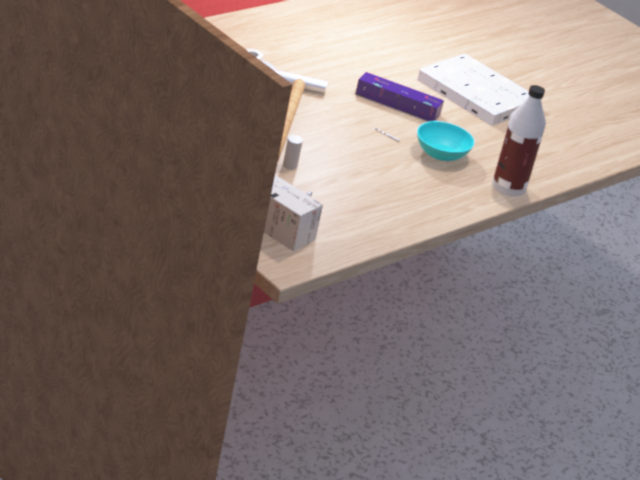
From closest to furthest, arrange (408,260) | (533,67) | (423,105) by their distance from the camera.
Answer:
1. (423,105)
2. (533,67)
3. (408,260)

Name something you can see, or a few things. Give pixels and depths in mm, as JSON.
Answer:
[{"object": "box", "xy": [399, 97], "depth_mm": 3316}]

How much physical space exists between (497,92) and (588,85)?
0.911ft

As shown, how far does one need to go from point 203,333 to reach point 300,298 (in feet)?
4.943

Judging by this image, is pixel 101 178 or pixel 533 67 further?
pixel 533 67

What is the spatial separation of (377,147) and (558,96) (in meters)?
0.532

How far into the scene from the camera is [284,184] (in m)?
2.869

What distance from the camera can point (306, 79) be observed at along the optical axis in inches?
130.56

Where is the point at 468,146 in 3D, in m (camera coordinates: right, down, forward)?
(0.294, -0.185, 3.209)

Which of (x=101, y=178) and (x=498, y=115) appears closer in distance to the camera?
(x=101, y=178)

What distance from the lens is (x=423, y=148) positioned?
3175mm

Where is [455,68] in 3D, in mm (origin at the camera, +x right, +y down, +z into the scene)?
(290, -367, 3473)

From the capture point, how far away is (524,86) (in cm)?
352.4

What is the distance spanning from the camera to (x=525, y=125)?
3.045m

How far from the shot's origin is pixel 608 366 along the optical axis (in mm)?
4270

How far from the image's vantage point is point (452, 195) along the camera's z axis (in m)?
3.092

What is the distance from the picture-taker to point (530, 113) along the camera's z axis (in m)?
3.042

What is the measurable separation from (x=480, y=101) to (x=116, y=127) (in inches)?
34.82
